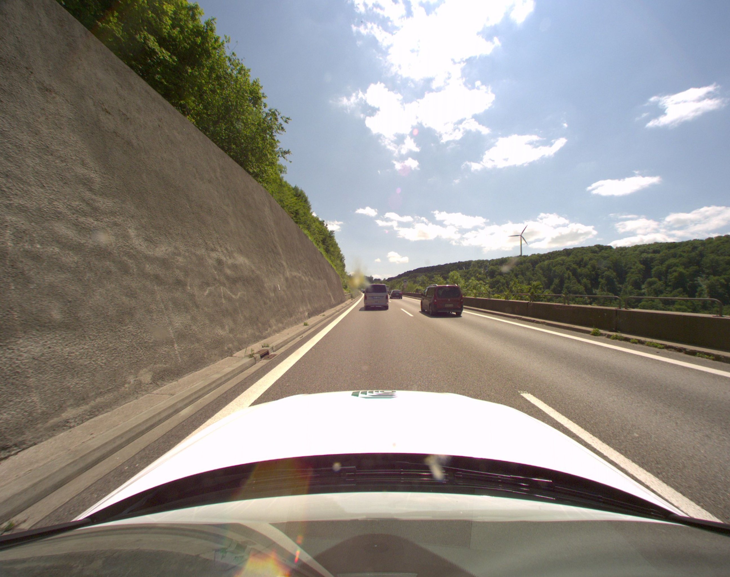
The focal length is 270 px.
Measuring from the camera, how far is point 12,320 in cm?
261

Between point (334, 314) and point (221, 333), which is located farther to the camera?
point (334, 314)

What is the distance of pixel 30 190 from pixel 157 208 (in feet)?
6.65

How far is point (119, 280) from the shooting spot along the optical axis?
12.6ft

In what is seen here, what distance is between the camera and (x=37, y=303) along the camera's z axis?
9.28 feet

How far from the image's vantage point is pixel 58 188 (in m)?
3.39

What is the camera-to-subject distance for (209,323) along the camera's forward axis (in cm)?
550

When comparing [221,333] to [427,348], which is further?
[427,348]

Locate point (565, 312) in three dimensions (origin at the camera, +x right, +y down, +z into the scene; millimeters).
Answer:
(7872, 1030, 11008)

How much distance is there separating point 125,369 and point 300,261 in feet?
37.7

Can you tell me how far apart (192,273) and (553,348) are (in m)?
8.47

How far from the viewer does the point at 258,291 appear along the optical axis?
826cm

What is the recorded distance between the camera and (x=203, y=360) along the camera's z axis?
4.97 metres

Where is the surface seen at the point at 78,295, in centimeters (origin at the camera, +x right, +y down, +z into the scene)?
(-345, 11, 323)

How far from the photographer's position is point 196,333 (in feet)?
16.5

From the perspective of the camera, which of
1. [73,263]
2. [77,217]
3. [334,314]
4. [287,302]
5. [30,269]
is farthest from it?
[334,314]

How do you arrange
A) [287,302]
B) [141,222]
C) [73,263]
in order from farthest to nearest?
[287,302] > [141,222] > [73,263]

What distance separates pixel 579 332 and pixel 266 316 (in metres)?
10.4

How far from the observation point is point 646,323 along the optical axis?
7757 millimetres

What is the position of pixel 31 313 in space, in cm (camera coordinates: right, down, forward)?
(-346, 27, 279)

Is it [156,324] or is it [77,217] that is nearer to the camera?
[77,217]

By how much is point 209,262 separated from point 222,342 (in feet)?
5.99

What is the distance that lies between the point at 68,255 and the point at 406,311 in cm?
1691
